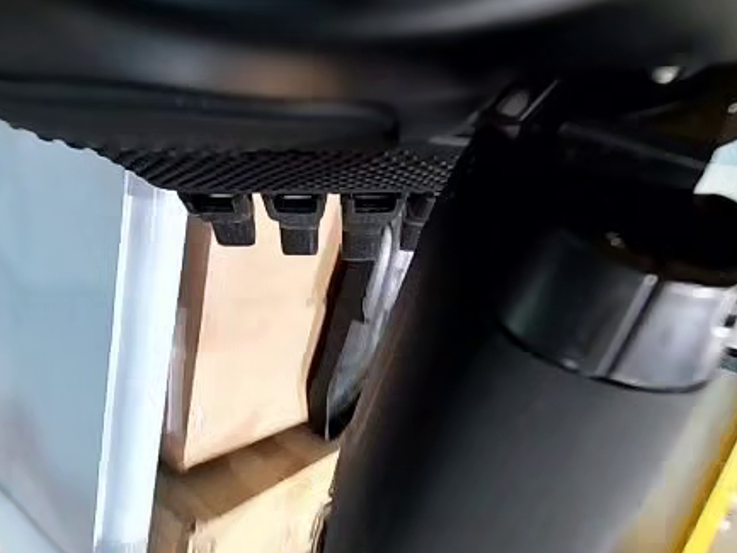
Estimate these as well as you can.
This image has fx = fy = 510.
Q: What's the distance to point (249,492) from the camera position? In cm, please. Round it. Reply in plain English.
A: Point (249,492) sits 46 cm from the camera.
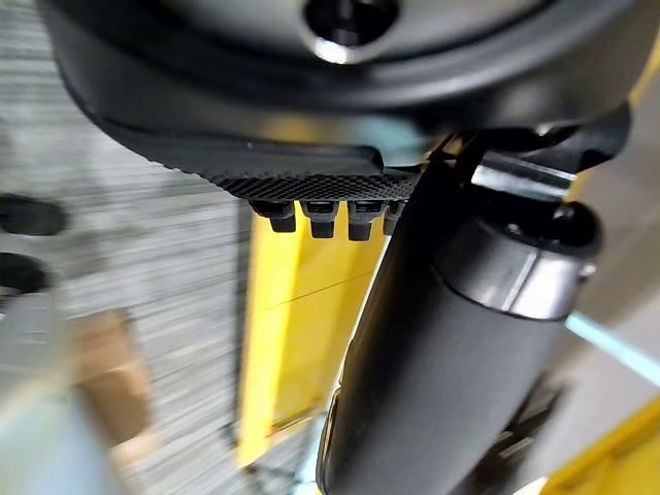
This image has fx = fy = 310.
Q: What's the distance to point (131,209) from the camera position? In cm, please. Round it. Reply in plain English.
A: Point (131,209) sits 64 cm from the camera.
